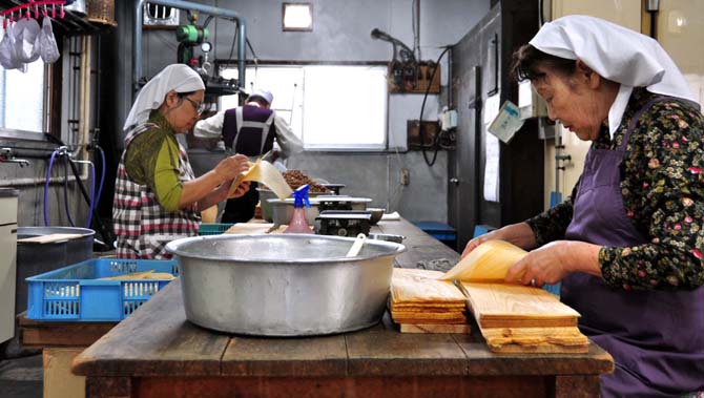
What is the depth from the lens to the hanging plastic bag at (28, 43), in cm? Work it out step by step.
Edge pixels: (23, 18), (31, 62)
Physical span across the view ≈ 27.9 cm
Span in pixels = sqrt((31 - 23)^2 + (62 - 18)^2) = 45 px
Focal length ≈ 670 px
Depth = focal length * physical span / span in pixels = 670 * 27.9 / 45 = 415.4 cm
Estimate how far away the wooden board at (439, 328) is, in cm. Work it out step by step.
Edge pixels: (399, 328), (470, 329)
Physical span across the view ≈ 13.4 cm
Span in pixels = sqrt((470 - 399)^2 + (329 - 328)^2) = 71 px
Depth = focal length * physical span / span in pixels = 670 * 13.4 / 71 = 126.5 cm
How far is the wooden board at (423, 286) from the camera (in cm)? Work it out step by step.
Edge pixels: (390, 295), (465, 297)
Physical span across the view ≈ 15.2 cm
Span in pixels = sqrt((465 - 390)^2 + (297 - 295)^2) = 75 px
Depth = focal length * physical span / span in pixels = 670 * 15.2 / 75 = 135.8 cm
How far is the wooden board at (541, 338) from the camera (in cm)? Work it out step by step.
Edge pixels: (484, 339), (589, 340)
Physical span across the view ≈ 17.7 cm
Span in pixels = sqrt((589 - 484)^2 + (340 - 339)^2) = 105 px
Depth = focal length * physical span / span in pixels = 670 * 17.7 / 105 = 112.9 cm
